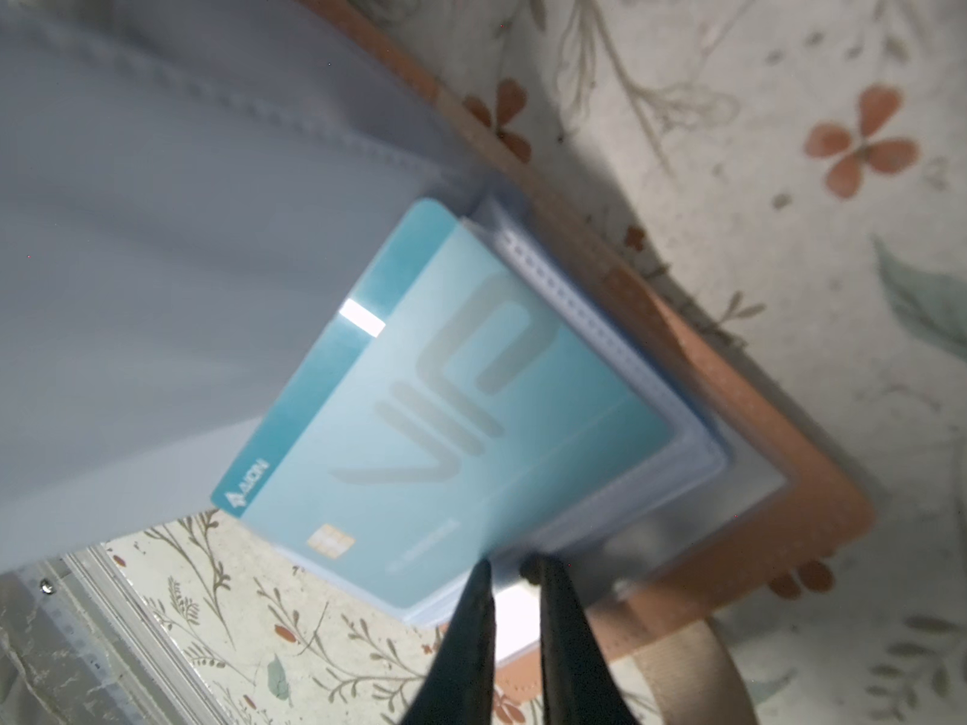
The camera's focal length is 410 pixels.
Where's the beige strap relative to the claw, left or right?
right
Should the gripper go up or down in the onboard camera view so it's aimed squarely at the blue VIP card?
up
